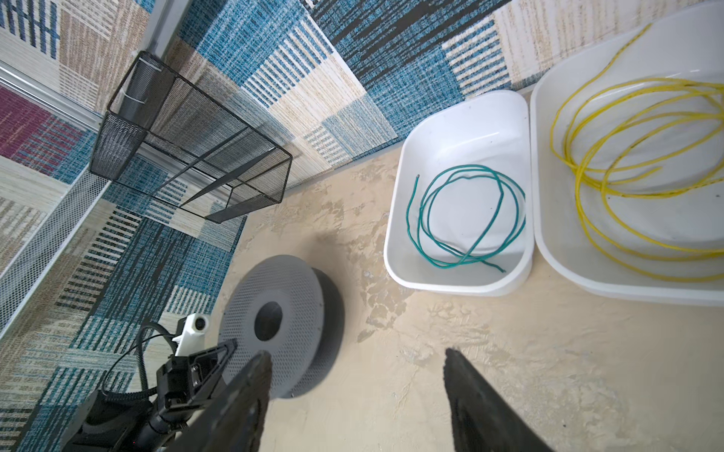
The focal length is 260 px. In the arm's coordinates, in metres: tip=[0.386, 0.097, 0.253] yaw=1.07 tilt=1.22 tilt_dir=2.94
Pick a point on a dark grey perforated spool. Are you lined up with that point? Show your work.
Dark grey perforated spool: at (283, 287)
Spot straight below the gripper: (513, 403)
Error right in the picture: about -0.273 m
Error up in the picture: about 0.156 m
Picture right, in the arm's axes = (cos(yaw), sin(yaw)) = (cos(1.07), sin(1.07)) = (0.480, 0.877)
Picture up, in the arm's axes = (-sin(yaw), cos(yaw)) = (-0.877, 0.480)
Move = error right * picture right + error up * picture up = -0.273 * (0.480, 0.877) + 0.156 * (-0.877, 0.480) = (-0.268, -0.165) m
New position = tip + move = (0.386, 0.097) + (-0.268, -0.165) = (0.118, -0.068) m
Distance to move = sqrt((-0.268)^2 + (-0.165)^2) = 0.315 m
Lined up (within 0.02 m)? 0.315 >= 0.02, so no
